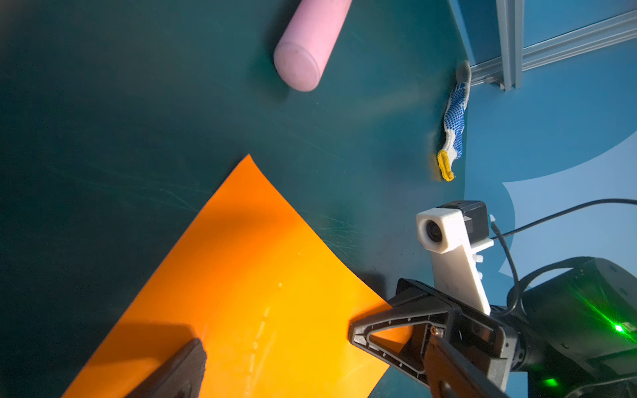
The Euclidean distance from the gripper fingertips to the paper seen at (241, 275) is 0.044 meters.
